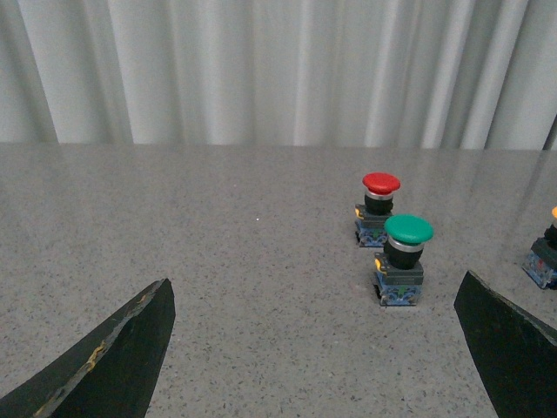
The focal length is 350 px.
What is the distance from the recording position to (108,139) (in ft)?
2.32

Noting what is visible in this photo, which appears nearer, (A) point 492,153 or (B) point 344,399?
(B) point 344,399

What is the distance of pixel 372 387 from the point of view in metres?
0.24

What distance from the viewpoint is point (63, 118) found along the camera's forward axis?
2.147 ft

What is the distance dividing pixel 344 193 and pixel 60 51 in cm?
54.8

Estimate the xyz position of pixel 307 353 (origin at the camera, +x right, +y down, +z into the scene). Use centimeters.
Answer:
(2.2, 10.5, 26.1)

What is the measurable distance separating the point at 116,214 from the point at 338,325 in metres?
0.31

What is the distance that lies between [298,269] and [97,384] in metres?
0.29

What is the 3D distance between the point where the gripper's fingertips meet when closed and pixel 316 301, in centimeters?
21.6

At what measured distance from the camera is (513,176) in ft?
1.85

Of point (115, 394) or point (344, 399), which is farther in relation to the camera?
point (344, 399)

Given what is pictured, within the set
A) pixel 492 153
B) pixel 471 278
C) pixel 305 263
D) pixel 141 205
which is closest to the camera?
pixel 471 278

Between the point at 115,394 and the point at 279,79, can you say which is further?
the point at 279,79

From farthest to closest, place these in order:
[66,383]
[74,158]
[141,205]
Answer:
[74,158] > [141,205] > [66,383]

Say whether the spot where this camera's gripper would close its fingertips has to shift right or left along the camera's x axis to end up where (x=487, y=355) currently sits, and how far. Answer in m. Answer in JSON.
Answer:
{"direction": "right", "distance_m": 0.044}

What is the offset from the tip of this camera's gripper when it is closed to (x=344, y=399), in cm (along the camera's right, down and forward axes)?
(3.5, 10.2, 12.8)

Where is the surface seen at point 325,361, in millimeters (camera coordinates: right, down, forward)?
(34, 109, 255)

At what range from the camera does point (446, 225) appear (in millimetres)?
426

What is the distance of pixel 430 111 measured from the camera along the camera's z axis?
0.66 metres

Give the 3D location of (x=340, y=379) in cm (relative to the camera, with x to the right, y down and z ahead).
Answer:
(4.4, 11.6, 24.3)

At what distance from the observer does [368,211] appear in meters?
0.37

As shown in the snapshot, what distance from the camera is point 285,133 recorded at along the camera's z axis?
68.5cm

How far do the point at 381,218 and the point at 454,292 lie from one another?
0.324 ft

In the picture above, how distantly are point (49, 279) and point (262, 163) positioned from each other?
36.2 centimetres

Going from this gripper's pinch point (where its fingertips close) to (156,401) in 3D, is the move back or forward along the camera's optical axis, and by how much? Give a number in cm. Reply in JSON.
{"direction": "forward", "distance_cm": 12.5}

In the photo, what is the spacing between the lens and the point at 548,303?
1.027ft

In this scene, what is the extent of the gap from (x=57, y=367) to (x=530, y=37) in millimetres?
802
